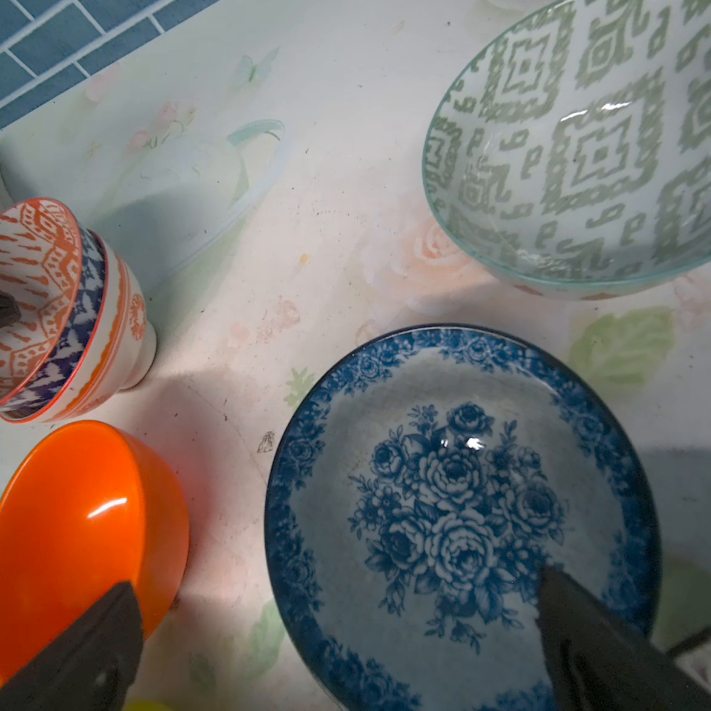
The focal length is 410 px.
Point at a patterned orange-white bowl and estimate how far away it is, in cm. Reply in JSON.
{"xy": [23, 258], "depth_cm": 25.4}
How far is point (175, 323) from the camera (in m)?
0.28
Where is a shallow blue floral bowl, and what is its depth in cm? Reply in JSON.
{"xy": [455, 470], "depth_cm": 17.1}
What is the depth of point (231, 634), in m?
0.20
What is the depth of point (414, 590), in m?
0.16
